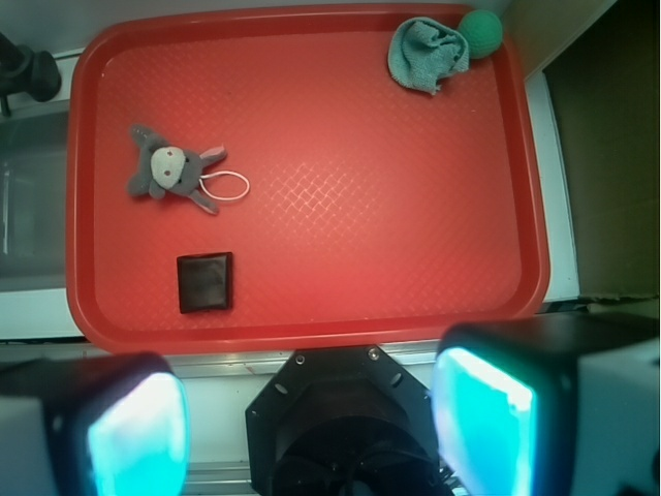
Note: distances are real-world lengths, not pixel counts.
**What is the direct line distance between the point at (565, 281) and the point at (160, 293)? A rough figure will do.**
Roughly 39 cm

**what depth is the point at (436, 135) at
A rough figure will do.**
Roughly 32 cm

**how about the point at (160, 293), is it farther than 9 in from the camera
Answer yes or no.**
Yes

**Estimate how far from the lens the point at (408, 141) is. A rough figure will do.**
Roughly 32 cm

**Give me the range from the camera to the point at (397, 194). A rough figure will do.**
Roughly 32 cm

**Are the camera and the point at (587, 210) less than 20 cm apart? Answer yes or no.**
No

